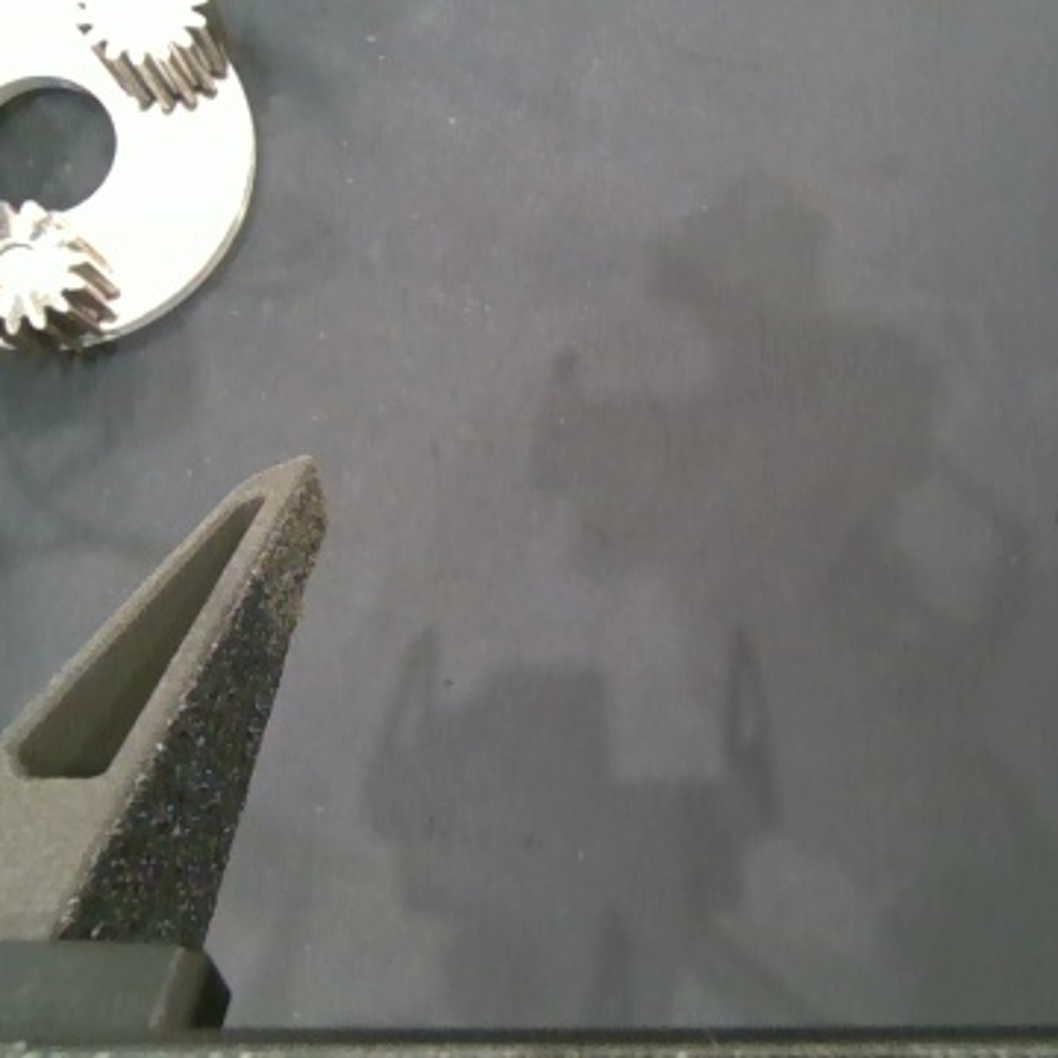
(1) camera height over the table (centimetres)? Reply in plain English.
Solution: The camera is at 32.1 cm.
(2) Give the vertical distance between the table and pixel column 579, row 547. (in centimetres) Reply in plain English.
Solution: Its height is 0.0 cm.
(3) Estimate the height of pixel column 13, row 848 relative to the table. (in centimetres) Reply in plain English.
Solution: It's 24.8 cm up.
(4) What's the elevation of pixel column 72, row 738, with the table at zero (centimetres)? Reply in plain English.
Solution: It's 23.7 cm up.
